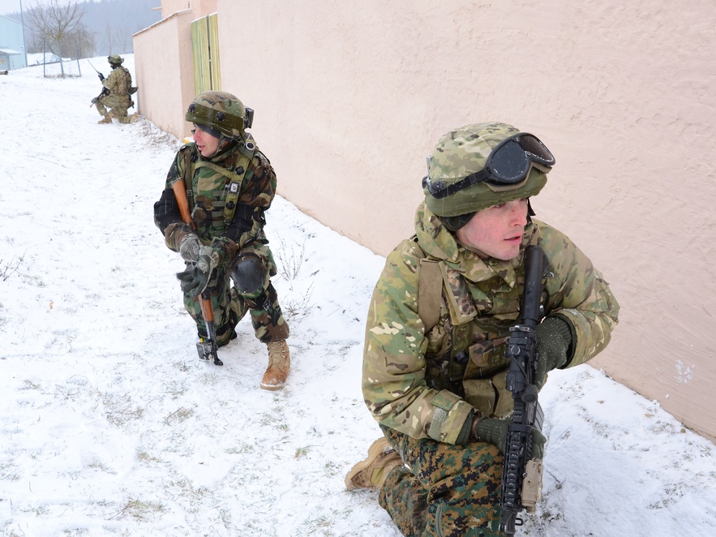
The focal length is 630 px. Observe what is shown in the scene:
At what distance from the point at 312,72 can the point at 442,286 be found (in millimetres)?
4678

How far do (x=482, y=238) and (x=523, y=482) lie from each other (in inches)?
28.9

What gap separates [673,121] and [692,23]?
0.34m

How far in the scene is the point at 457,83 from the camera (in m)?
3.89

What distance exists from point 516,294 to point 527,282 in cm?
10

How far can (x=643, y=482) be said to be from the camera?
2.31m

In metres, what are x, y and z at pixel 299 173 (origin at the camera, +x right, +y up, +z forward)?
(-0.64, 1.04, 6.91)

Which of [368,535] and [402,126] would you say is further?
[402,126]

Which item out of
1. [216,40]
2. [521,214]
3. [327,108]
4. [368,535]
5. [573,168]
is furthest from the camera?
[216,40]

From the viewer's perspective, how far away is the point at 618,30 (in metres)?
2.64

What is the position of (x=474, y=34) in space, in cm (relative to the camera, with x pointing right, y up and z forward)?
(67, 135, 366)

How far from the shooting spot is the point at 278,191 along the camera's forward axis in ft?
25.6

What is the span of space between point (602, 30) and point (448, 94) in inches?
54.2

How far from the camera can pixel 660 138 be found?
8.17ft

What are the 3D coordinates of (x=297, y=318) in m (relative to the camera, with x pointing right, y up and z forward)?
(-0.44, -0.37, 4.64)

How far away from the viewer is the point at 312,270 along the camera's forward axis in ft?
17.7

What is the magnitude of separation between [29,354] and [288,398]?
1687 mm

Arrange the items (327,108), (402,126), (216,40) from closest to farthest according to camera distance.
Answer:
1. (402,126)
2. (327,108)
3. (216,40)

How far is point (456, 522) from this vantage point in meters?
2.00

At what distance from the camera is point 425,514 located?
2.26 metres

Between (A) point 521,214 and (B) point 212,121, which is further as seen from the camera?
(B) point 212,121

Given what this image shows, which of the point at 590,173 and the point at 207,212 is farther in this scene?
the point at 207,212

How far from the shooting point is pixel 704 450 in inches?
93.2
